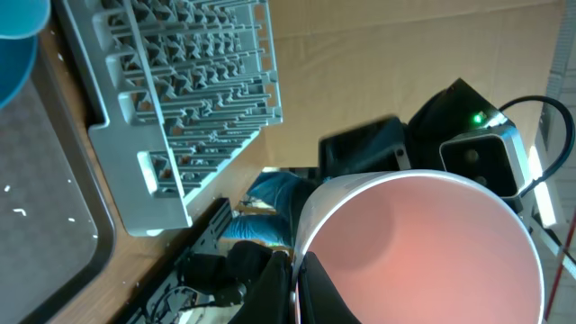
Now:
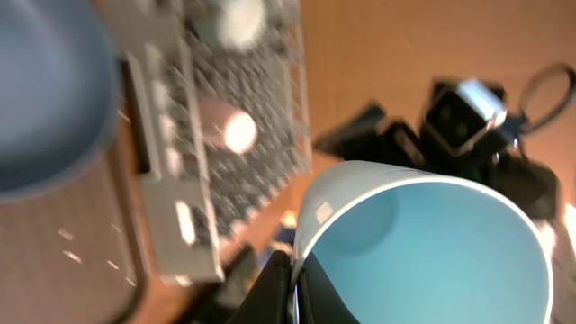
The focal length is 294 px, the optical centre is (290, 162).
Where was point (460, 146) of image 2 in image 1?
moved
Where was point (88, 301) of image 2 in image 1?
[47, 256]
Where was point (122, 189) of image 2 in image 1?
[71, 139]
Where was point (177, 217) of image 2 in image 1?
[138, 167]
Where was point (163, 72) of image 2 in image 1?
[99, 1]
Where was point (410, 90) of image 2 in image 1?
[382, 31]
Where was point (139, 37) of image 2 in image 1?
out of view
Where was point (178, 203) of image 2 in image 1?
[140, 154]
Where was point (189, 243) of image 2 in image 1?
[154, 193]
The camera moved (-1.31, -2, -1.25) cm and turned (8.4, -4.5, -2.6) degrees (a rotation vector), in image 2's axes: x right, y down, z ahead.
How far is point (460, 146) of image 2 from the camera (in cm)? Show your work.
Same point in image 1: it moved, so can't triangulate
Depth: about 22.6 cm
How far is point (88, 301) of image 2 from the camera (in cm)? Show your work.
Same point in image 1: (47, 256)
Lens distortion: small
Without the rotation = (47, 256) rotated by (-8.4, 4.5, 2.6) degrees = (67, 288)
Disparity in x = 67 - 88 = -21 px
Pixels from centre = 67 - 290 = -223 px
Depth = (focal length * move right - pixels from centre * move ahead) / disparity = (294 * (-1.31) - (-223) * (-1.25)) / (-21) = (-385.14 - 278.75) / (-21) = -663.89 / (-21) = 31.6 cm
